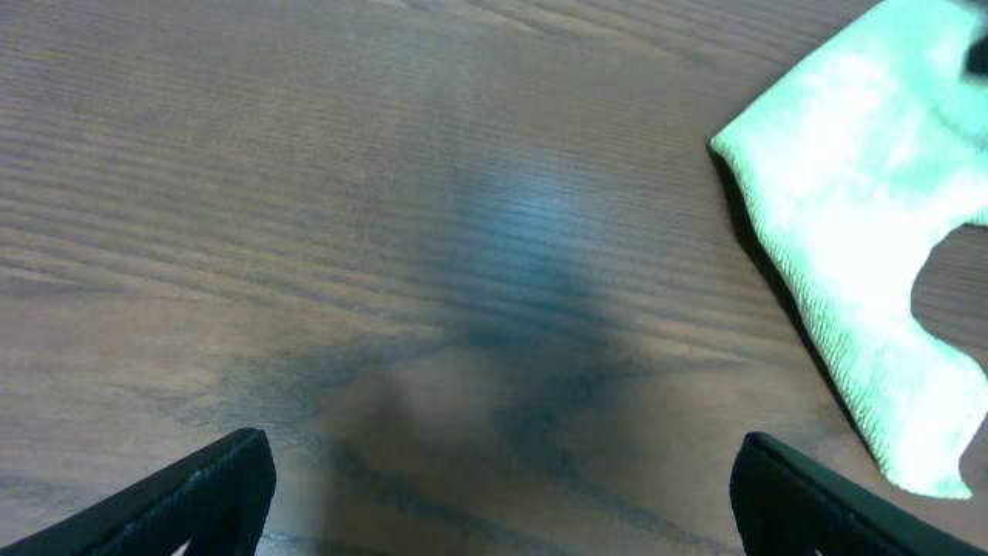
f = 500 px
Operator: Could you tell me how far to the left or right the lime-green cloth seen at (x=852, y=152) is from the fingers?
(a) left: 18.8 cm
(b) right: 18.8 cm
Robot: (b) right: 18.8 cm
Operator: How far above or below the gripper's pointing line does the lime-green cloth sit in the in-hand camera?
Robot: up: 1.7 cm
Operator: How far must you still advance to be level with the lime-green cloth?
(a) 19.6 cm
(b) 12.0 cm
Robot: (a) 19.6 cm
